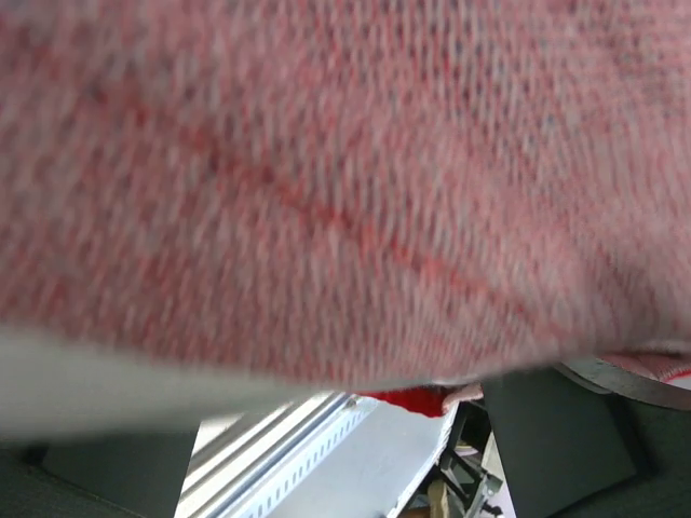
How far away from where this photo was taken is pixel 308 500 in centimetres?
46.0

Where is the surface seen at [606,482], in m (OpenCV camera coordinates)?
(0.044, 0.037, 0.071)

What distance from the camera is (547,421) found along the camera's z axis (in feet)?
0.300

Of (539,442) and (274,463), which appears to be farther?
(274,463)

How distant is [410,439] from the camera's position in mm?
704

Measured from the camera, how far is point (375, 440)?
56.5 cm

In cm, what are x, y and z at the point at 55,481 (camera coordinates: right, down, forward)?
(-4.7, 3.5, 6.7)

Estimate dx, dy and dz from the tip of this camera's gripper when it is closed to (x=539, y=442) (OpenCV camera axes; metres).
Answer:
(0.045, 0.023, -0.054)

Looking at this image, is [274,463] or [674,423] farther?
[274,463]

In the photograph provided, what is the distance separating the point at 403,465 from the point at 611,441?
73.3cm

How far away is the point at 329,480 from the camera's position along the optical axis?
19.34 inches

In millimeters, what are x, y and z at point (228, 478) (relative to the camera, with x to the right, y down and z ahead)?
(-91, 161, 319)

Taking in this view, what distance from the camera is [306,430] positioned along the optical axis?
15.46 inches

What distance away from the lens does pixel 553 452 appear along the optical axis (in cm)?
8.9

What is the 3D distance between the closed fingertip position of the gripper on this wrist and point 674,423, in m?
0.103

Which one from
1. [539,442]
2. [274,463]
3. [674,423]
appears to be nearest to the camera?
[674,423]

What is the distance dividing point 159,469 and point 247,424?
22.7cm

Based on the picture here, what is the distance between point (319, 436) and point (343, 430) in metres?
0.054

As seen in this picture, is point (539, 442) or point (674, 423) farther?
point (539, 442)

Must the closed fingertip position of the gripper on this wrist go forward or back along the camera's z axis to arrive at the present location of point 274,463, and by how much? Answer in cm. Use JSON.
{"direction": "forward", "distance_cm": 21.7}

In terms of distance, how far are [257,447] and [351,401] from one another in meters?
0.145

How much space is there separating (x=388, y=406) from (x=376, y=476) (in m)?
0.151

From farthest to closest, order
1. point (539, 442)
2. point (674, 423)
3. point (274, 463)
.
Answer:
point (274, 463) > point (539, 442) > point (674, 423)

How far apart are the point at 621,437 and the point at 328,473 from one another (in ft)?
1.529

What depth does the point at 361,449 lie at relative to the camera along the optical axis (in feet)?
1.756

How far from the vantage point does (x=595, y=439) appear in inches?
2.90
